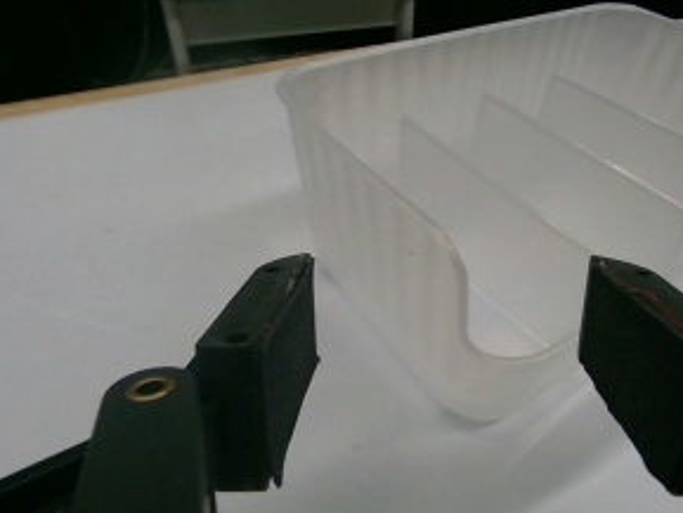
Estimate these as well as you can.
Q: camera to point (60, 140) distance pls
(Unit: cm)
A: around 35.0 cm
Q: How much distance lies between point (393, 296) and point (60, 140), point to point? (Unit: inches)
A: around 10.5 in
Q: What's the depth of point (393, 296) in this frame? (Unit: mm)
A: around 198 mm
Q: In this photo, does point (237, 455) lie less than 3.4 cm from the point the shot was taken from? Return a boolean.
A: false
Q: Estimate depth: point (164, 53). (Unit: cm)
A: around 165.1 cm
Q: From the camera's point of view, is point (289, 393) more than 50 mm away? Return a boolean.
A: true
